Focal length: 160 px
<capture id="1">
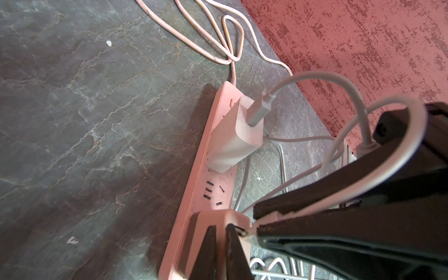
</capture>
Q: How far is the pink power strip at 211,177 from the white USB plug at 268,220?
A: Roughly 82mm in a straight line.
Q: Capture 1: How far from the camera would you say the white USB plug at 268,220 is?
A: Roughly 90mm.
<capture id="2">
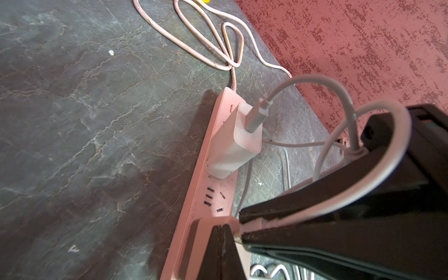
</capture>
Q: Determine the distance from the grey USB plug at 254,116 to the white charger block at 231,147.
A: Straight line: 27mm.
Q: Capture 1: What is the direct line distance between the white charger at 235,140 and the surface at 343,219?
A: It comes to 75mm.
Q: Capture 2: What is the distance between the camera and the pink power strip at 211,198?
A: Depth: 156mm.
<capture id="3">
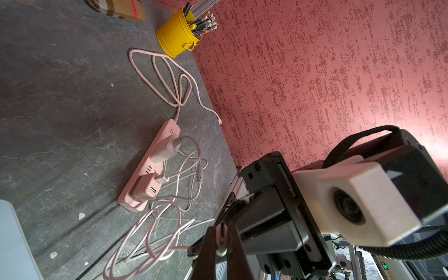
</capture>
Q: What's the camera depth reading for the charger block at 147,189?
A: It's about 271mm away.
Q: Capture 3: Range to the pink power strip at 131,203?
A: The pink power strip at 131,203 sits about 285mm away.
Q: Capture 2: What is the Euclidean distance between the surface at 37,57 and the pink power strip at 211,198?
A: Best guess: 194mm.
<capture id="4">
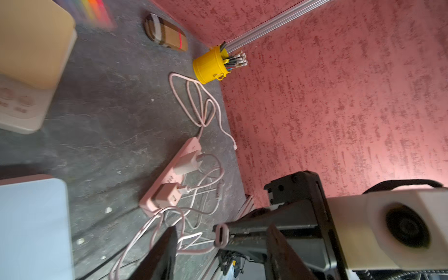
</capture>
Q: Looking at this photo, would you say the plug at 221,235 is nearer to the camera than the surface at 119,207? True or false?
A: True.
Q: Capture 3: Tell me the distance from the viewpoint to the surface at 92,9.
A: The camera is 351mm from the surface at 92,9.
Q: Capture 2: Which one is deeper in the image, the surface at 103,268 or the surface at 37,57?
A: The surface at 37,57 is more distant.
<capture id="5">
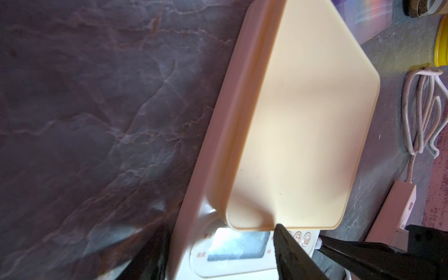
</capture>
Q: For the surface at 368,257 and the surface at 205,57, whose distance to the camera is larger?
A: The surface at 368,257 is further away.
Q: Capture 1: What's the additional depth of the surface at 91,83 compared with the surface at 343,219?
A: Depth difference is 86mm.
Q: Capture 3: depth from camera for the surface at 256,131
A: 813mm or so.
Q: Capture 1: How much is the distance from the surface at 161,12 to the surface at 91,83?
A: Approximately 170mm.
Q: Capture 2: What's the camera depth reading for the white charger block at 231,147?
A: It's about 126mm away.
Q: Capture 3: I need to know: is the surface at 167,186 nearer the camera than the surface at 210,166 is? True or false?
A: True.
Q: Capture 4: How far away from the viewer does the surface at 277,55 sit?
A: It's about 769mm away.
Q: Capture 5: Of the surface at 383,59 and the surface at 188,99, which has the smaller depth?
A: The surface at 188,99 is nearer.
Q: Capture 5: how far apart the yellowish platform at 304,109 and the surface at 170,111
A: My estimate is 78mm.
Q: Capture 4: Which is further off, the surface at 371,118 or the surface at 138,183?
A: Looks like the surface at 371,118.
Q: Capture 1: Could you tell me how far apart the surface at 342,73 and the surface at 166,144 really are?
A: Best guess: 574mm.
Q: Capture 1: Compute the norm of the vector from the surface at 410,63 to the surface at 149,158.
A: Estimated: 646mm.
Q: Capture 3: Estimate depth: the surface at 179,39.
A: It's roughly 514mm from the lens.
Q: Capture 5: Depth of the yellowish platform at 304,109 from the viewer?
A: The yellowish platform at 304,109 sits about 98mm away.
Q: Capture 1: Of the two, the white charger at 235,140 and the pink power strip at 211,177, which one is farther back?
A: The pink power strip sits farther back.
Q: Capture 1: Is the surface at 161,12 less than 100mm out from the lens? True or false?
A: False.
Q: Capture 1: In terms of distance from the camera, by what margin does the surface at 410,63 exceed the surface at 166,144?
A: It's 254mm deeper.
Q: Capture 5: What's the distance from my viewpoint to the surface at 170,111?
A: The camera is 89mm from the surface at 170,111.
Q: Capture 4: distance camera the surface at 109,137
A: The surface at 109,137 sits about 289mm away.
